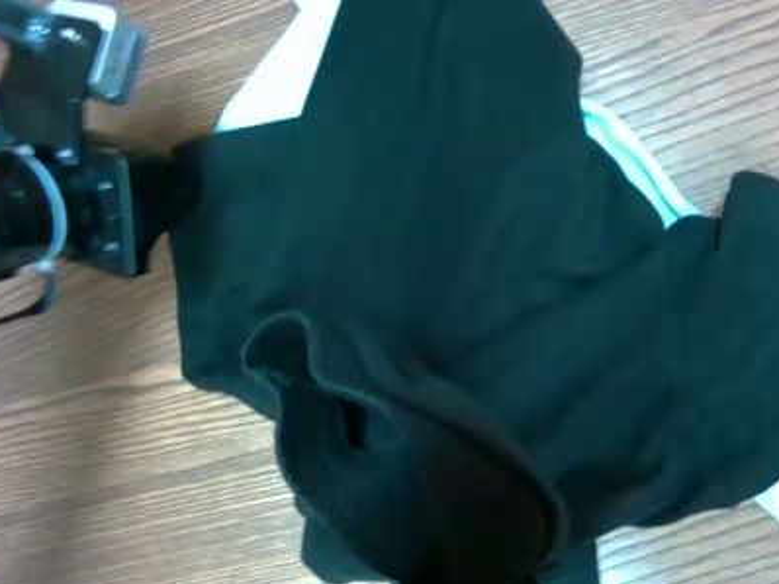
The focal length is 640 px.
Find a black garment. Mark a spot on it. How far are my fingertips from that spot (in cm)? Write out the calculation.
Where the fingertips would meet: pixel (466, 583), depth ≈ 9.5 cm
Black garment: pixel (545, 373), depth ≈ 39.6 cm
Ahead = object depth - fingertip depth = 39.6 - 9.5 = 30.1 cm
Right of the fingertips ≈ 4.8 cm
Down from the fingertips ≈ -2.1 cm
Straight-line distance = √(ahead² + right² + down²) = √(30.1² + 4.8² + (-2.1)²) = 30.6 cm
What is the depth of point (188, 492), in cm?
42.8
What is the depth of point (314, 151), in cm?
41.9
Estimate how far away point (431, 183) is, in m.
0.408
